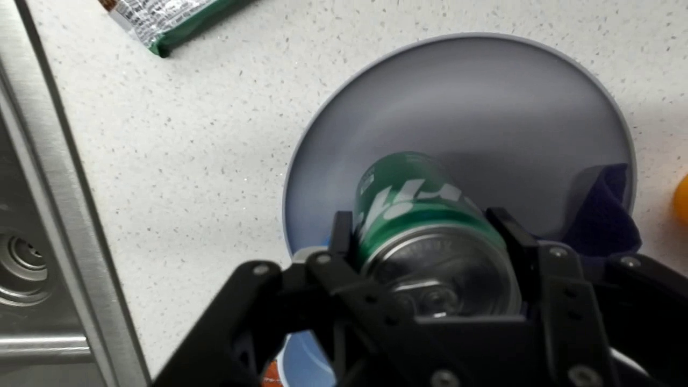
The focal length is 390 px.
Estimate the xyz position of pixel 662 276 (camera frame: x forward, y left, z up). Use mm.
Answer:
(111, -89, -23)

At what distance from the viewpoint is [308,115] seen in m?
0.288

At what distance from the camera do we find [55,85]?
0.281 meters

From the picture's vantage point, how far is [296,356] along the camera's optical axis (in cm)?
23.9

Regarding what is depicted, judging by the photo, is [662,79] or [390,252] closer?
[390,252]

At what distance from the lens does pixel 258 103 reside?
28.5cm

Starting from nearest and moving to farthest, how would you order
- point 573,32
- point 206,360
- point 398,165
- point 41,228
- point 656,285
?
point 206,360 < point 656,285 < point 398,165 < point 573,32 < point 41,228

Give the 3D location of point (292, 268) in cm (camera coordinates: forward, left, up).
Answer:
(12.7, 1.8, -2.4)

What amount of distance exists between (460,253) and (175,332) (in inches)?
12.94

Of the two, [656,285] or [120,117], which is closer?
[656,285]

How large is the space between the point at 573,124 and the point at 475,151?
0.072 meters

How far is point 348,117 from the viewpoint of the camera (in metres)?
0.287

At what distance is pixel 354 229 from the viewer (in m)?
0.157

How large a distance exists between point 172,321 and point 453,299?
12.39 inches

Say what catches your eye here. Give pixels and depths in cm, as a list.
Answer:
- green Sprite can (408, 198): 14.4 cm

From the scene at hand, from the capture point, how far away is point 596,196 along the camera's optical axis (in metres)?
0.287

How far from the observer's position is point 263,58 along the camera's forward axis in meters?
0.273

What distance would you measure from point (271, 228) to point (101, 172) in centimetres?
13.8
